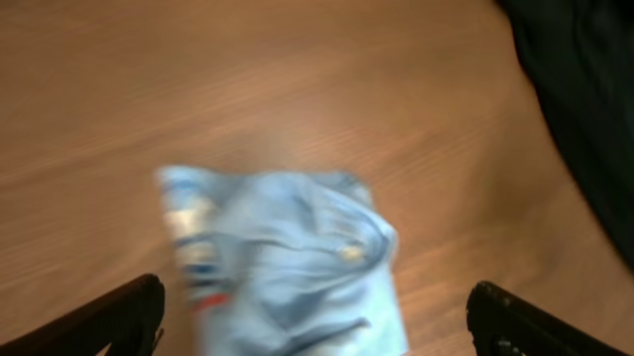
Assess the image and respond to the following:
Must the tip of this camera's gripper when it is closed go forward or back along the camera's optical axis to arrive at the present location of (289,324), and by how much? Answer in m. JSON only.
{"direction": "forward", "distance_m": 0.166}

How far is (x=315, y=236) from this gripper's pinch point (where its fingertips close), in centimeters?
18.3

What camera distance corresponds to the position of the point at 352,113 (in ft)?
1.128

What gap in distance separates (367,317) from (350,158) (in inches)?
6.08

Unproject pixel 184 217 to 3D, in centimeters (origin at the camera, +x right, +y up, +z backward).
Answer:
(-12.7, -3.6, -30.5)

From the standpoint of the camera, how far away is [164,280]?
0.975ft

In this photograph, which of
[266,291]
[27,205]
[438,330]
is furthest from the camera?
[438,330]

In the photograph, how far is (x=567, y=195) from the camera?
0.381 meters

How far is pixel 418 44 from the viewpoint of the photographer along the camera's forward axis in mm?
365

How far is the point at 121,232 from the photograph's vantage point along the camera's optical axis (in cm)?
29.5

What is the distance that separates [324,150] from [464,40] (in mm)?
217

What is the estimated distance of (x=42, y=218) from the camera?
285mm

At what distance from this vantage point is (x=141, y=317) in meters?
0.084

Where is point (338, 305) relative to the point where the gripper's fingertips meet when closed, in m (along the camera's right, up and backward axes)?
(0.018, -0.073, -0.176)

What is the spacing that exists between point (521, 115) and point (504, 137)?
0.124ft

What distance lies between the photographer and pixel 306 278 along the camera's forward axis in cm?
27.1

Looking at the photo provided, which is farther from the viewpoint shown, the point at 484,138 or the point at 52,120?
the point at 484,138

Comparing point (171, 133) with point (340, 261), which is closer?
point (340, 261)

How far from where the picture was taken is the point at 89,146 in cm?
29.7

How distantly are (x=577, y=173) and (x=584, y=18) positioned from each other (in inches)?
7.35

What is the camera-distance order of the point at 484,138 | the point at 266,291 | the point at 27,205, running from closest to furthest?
the point at 266,291 < the point at 27,205 < the point at 484,138

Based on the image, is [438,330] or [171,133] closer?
[171,133]

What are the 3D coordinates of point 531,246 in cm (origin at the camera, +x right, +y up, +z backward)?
(24.5, -7.8, -36.6)

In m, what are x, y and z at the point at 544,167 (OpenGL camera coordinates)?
(0.269, 0.013, -0.379)

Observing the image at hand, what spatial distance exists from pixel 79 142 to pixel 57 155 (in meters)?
0.021

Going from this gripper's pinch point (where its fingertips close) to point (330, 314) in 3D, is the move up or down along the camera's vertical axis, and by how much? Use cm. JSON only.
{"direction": "down", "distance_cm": 8.0}

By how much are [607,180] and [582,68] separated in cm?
13.6
